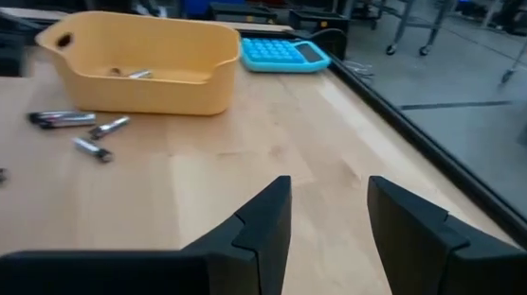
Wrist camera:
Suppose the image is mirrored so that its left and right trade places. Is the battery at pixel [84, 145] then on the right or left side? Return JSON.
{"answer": "right"}
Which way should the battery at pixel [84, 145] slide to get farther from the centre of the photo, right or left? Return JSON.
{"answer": "left"}
